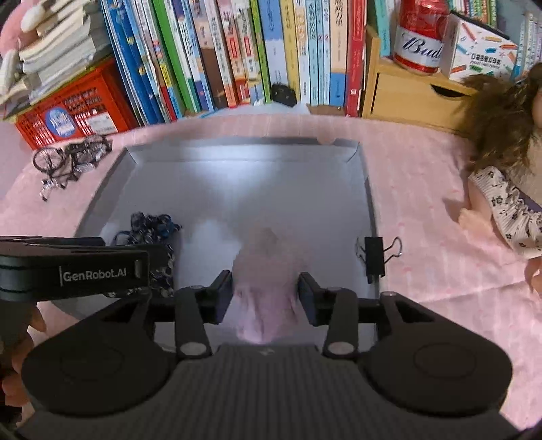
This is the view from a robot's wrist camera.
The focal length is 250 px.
So which is further, the black binder clip at (374, 256) or the pink cloth at (423, 190)? Answer in a sentence. Answer: The pink cloth, it's more distant.
which is nearer, the surface at (279, 52) or the surface at (432, 265)
Answer in a sentence. Answer: The surface at (432, 265) is nearer the lens.
Tell me: the pouch at (152, 230) or the surface at (398, 306), which is nearer the camera? Answer in a sentence. Answer: The surface at (398, 306) is nearer.
Find the distance between the black binder clip at (374, 256) and the surface at (63, 143). Answer in a sentence. Answer: They're about 58.6 centimeters apart.
